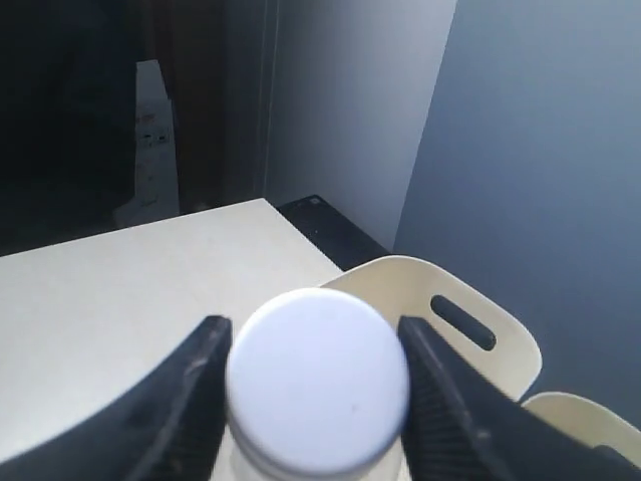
Relative to pixel (579, 204), pixel (304, 98) is further back by 60.4 cm.
The range from the camera to pixel (588, 171) is 64.8 cm.
The depth at pixel (622, 109) is 59.8 cm.
The distance between the lens and pixel (288, 40) is 126.7 cm.
Of pixel (537, 313) and pixel (614, 202), the one nearer the lens is pixel (614, 202).
